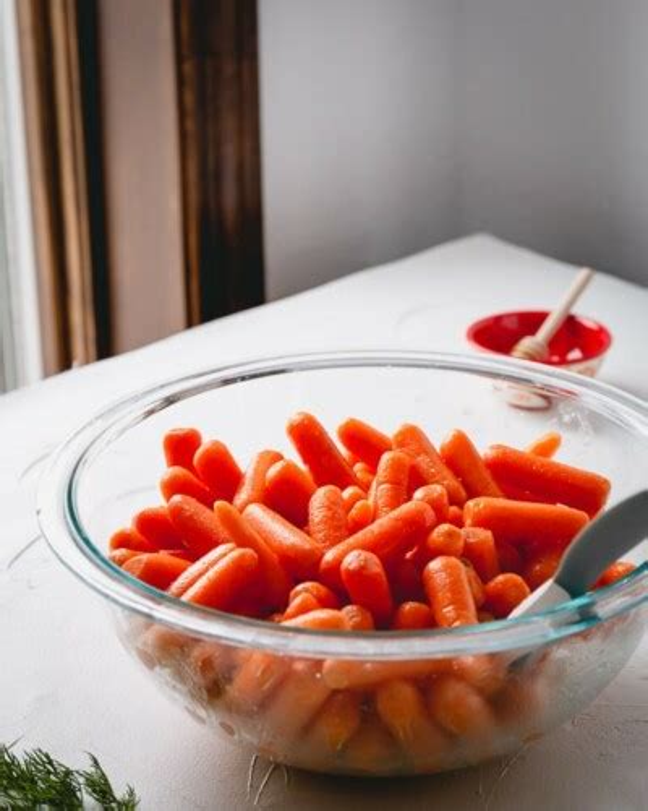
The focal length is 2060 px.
For the bowl rim seen at [541, 312] and the glazed carrot seen at [548, 479], how much farther from the camera is the first? I need it in cm.
=> 30.6 centimeters
Under 320 centimeters from the camera, the spot at pixel [363, 184]? (yes/no)
=> yes
Seen from the camera, which is farther off, the spot at pixel [485, 562] or the spot at pixel [477, 46]?
=> the spot at pixel [477, 46]
The spot at pixel [548, 552]: more than 40 centimeters from the lens or not? (yes/no)
=> yes
